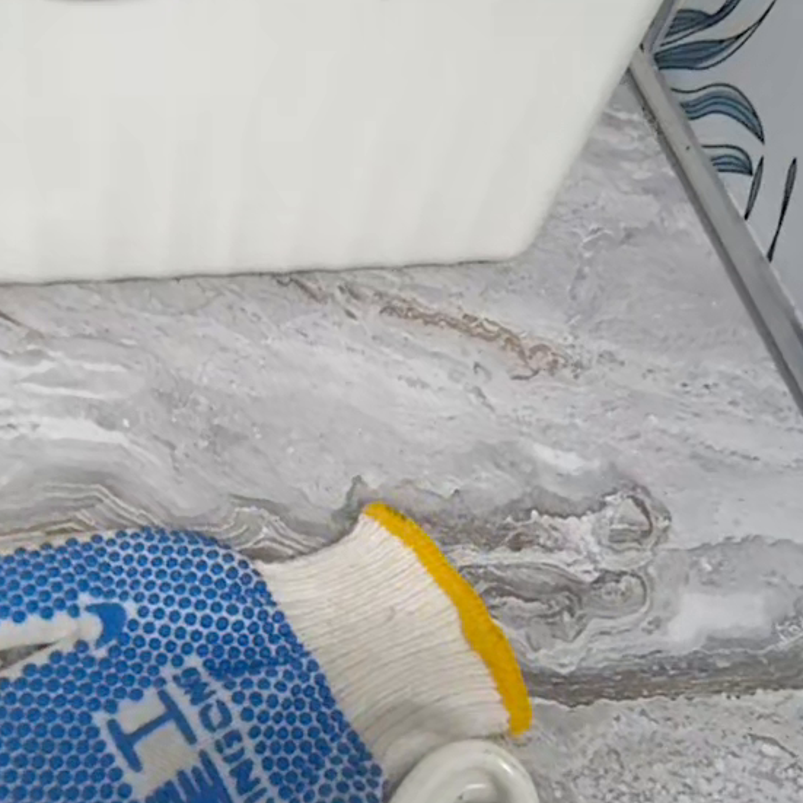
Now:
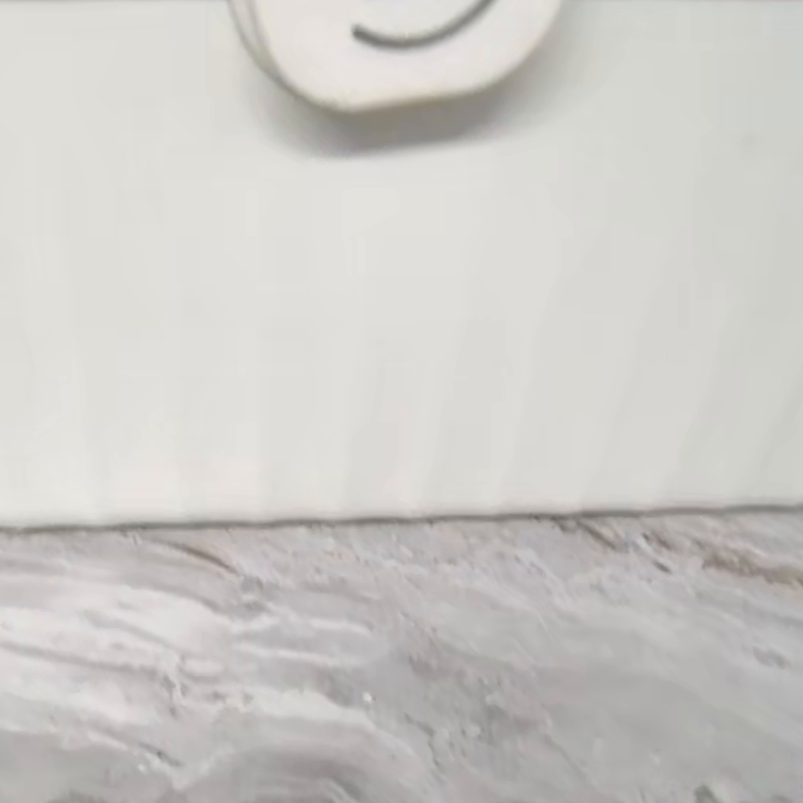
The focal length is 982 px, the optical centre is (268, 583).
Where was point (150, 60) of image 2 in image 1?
out of view
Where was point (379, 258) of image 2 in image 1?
[112, 78]
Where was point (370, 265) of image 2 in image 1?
[105, 83]
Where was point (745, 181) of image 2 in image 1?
[384, 26]
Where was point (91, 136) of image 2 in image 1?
out of view
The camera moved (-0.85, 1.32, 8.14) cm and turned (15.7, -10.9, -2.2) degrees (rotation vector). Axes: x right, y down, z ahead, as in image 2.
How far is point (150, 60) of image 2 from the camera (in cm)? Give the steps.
In image 1: out of view, so can't triangulate
Depth by eye: about 17.2 cm
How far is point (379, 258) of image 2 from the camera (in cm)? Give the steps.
In image 1: (112, 78)
Lens distortion: small, but non-square pixels can throw off triangulation
Depth by eye: about 20.2 cm
